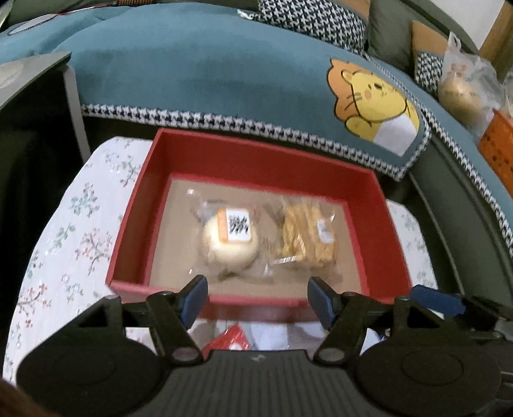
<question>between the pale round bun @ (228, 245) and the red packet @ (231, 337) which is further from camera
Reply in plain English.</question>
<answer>I'd go with the pale round bun.</answer>
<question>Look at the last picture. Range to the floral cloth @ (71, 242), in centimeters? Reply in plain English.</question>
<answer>Depth: 22.5 cm.</answer>
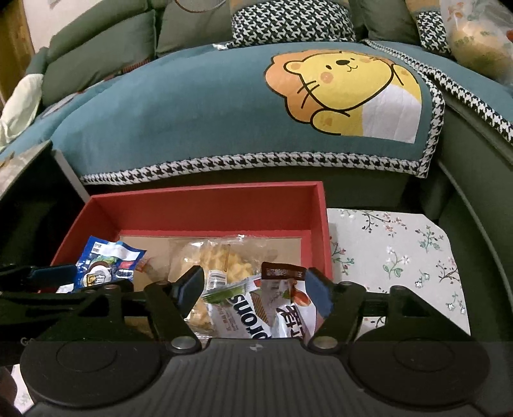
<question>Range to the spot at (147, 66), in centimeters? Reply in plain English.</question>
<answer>Maybe 56.3 cm.</answer>
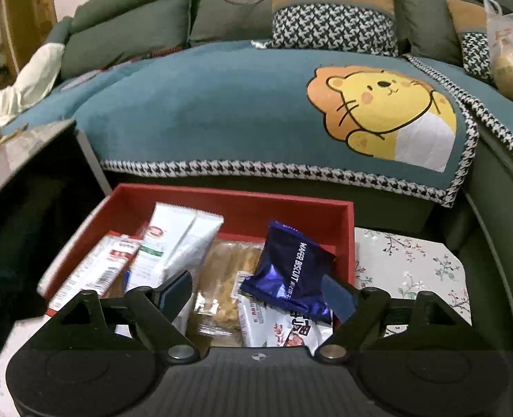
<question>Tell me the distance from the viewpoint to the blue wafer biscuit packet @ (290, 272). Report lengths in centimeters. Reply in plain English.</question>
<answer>Depth: 21.3 cm.</answer>
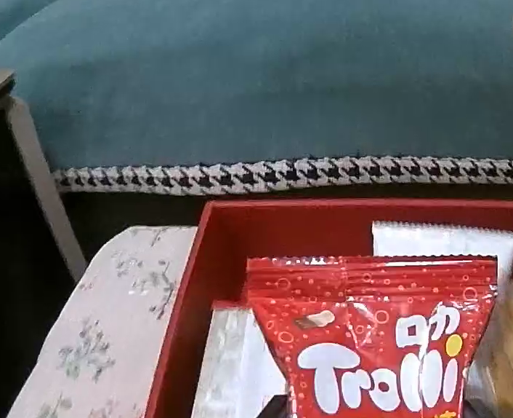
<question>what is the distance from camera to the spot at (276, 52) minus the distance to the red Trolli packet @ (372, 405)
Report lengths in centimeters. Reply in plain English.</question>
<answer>The spot at (276, 52) sits 28.9 cm further back.</answer>
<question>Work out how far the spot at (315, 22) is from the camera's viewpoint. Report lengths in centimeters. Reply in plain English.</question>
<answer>Its depth is about 42.2 cm.</answer>
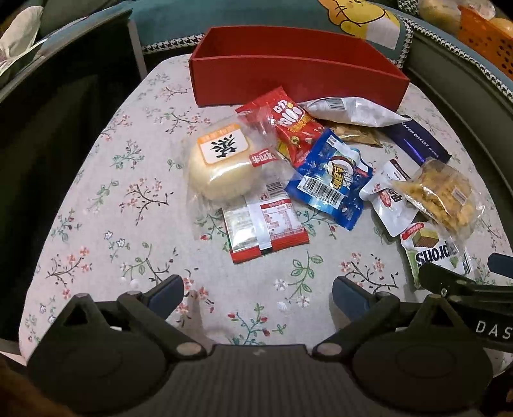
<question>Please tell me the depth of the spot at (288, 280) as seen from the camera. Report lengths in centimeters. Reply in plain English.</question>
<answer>Estimated at 17.8 cm.</answer>
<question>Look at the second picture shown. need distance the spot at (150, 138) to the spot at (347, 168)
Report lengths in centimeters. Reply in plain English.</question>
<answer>About 31.7 cm.</answer>
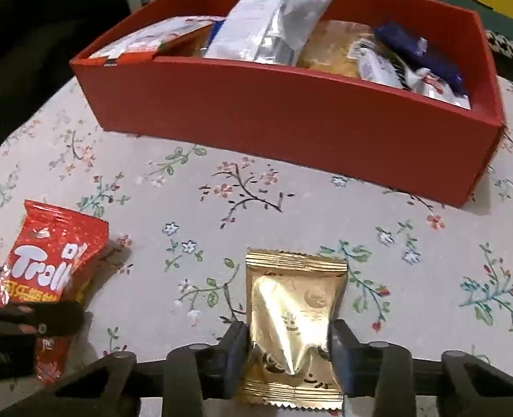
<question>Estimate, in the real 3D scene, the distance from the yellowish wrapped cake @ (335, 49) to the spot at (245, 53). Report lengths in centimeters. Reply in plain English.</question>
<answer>approx 7.6 cm</answer>
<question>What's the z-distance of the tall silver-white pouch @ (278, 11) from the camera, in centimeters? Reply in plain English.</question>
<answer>I'd estimate 21.0 cm.</answer>
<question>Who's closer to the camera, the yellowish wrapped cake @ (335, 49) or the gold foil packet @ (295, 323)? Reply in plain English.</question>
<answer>It looks like the gold foil packet is nearer.</answer>
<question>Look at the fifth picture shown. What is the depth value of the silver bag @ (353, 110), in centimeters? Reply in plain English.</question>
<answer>23.9 cm from the camera.</answer>
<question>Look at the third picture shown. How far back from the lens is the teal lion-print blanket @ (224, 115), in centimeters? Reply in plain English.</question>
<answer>Close to 36.2 cm.</answer>
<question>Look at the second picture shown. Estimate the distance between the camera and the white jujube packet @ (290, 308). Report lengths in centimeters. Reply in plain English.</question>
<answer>Somewhere near 16.4 cm.</answer>
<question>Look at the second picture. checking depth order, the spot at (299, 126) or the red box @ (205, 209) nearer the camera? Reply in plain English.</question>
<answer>The red box @ (205, 209) is the nearer one.</answer>
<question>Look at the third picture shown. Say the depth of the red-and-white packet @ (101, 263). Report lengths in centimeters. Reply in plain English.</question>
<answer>It's roughly 22.6 cm from the lens.</answer>
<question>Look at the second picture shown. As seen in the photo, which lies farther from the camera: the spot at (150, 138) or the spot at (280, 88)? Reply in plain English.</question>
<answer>The spot at (150, 138), it's more distant.</answer>
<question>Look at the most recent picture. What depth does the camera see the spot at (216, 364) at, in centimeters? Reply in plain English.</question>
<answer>9.8 cm.</answer>
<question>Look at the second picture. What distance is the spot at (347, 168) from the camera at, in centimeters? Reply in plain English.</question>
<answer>The depth is 35.5 cm.</answer>
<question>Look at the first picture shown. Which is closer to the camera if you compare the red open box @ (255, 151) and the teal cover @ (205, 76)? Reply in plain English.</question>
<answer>Going with the red open box.</answer>
